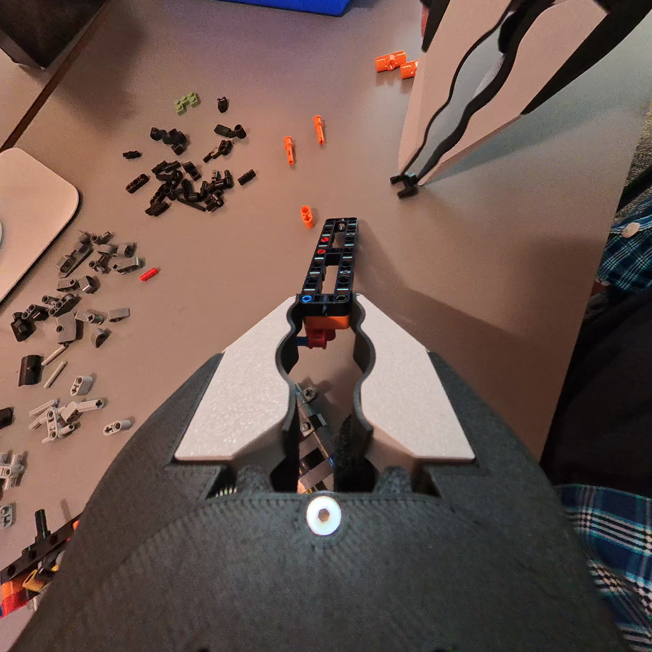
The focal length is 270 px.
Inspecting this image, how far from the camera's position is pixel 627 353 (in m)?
0.14

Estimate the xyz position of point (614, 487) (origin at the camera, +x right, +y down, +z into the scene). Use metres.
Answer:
(0.119, 0.067, 0.113)

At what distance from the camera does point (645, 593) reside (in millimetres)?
93

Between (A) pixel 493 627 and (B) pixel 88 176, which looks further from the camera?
(B) pixel 88 176

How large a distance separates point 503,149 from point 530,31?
0.254 ft

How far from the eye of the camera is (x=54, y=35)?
34.1cm

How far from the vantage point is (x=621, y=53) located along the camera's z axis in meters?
0.20

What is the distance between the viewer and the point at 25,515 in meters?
0.20

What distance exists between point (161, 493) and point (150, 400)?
0.583 ft

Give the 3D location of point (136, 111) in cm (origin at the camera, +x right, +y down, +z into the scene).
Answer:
(-20.2, -22.9, 29.2)

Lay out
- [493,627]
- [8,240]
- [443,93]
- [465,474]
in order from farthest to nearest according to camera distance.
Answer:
1. [8,240]
2. [443,93]
3. [465,474]
4. [493,627]

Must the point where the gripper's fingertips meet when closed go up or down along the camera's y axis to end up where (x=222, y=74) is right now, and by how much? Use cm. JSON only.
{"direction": "up", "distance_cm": 24.0}

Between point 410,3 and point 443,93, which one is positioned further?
point 410,3

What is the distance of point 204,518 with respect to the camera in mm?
49

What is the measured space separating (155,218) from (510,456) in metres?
0.30

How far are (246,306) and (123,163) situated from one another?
0.22 meters

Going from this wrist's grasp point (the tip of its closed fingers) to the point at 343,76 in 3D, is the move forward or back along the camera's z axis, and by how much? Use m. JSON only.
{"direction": "forward", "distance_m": 0.093}

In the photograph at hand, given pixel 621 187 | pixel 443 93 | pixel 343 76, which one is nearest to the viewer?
pixel 443 93

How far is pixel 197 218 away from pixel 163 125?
0.13m

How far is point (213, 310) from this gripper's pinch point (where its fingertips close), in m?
0.11

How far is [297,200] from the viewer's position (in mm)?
222

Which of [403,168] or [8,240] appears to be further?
[8,240]

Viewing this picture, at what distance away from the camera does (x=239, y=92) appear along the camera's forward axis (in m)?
0.27

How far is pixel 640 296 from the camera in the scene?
0.15m

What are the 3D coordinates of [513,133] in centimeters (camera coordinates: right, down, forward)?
(13.6, -13.9, 19.8)

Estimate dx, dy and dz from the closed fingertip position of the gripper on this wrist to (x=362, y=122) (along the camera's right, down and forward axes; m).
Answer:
(0.030, -0.155, 0.077)

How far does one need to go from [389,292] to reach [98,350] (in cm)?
23.6
